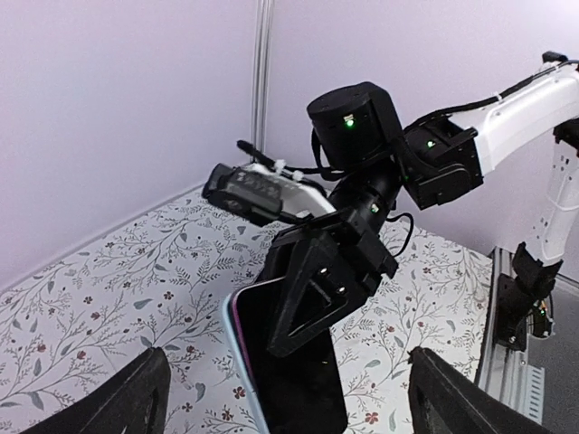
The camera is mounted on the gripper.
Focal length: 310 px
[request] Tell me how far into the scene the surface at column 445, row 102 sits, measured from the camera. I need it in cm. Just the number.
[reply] 58.7
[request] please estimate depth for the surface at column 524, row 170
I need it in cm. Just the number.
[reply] 54.3
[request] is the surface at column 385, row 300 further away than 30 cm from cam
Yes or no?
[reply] Yes.
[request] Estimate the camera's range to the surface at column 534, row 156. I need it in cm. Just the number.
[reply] 51.7
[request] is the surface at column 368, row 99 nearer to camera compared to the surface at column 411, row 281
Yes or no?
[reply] Yes.
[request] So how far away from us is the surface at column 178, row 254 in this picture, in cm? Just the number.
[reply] 54.3
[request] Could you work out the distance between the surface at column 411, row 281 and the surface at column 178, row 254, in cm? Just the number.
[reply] 43.3
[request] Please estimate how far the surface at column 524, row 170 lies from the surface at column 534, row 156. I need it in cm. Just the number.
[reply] 4.0
